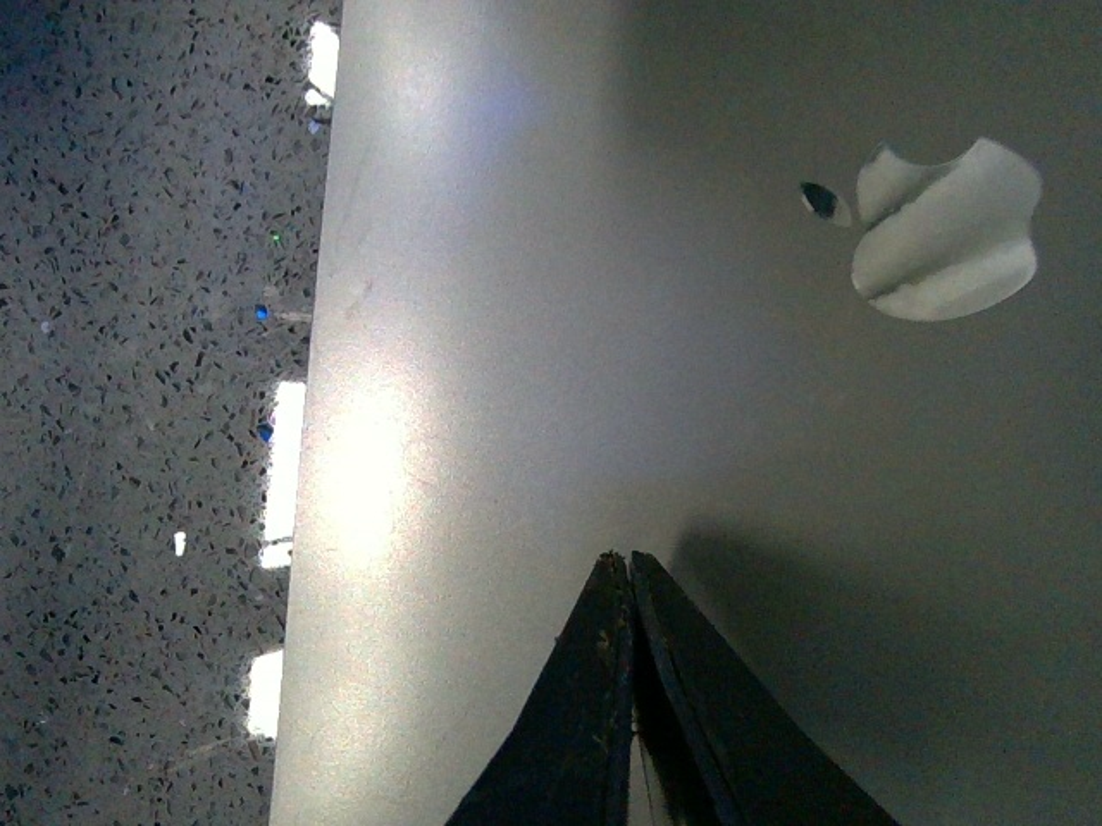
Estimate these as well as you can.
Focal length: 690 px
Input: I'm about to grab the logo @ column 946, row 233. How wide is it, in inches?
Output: That'd be about 1.0 in.
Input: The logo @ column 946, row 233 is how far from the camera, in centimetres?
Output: Estimated at 10.7 cm.
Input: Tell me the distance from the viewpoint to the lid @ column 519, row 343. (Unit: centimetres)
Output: Roughly 11.5 cm from the viewpoint.
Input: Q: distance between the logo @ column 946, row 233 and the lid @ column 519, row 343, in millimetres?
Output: 70 mm or so.
